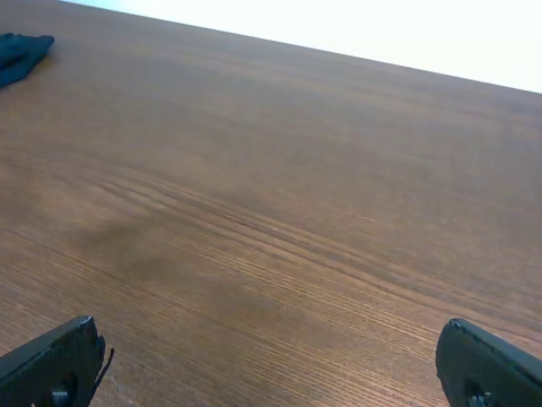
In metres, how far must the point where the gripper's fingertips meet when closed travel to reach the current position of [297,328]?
0.161

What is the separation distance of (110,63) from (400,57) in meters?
0.434

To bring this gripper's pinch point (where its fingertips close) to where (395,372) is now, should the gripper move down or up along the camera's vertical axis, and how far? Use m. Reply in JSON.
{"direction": "down", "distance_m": 0.071}

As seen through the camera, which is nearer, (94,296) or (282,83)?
(94,296)

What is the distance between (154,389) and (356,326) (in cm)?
13.5

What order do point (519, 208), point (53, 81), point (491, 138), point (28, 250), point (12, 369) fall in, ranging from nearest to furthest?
point (12, 369) < point (28, 250) < point (519, 208) < point (491, 138) < point (53, 81)

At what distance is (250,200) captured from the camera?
335 mm

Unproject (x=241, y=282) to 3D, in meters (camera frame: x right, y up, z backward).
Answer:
(-0.022, -0.058, -0.272)

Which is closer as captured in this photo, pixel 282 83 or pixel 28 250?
pixel 28 250

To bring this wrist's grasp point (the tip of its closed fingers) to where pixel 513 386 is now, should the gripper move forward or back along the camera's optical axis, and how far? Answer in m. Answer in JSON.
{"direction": "back", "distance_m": 0.027}

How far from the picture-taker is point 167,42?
23.21 inches

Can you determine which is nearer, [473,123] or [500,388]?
[500,388]

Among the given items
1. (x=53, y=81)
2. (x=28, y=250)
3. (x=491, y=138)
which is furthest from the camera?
(x=53, y=81)

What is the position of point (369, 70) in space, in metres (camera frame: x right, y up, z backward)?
(0.147, 0.198, -0.546)

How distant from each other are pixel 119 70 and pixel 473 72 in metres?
0.513

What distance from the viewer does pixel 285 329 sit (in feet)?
0.807

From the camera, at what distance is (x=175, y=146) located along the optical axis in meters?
0.389

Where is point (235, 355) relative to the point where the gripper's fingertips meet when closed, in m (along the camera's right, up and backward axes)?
(-0.022, -0.062, -0.137)

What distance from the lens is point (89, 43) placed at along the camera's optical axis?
0.572m

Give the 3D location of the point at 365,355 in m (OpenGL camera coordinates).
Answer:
(0.061, -0.098, -0.236)

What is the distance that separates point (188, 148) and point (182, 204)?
0.084 m

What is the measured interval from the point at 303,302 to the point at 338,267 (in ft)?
0.141

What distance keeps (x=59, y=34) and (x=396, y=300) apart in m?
0.652

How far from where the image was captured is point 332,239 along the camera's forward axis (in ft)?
1.005

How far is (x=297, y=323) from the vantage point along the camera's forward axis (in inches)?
9.83

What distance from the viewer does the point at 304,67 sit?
0.545 meters

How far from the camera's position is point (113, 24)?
0.636 meters
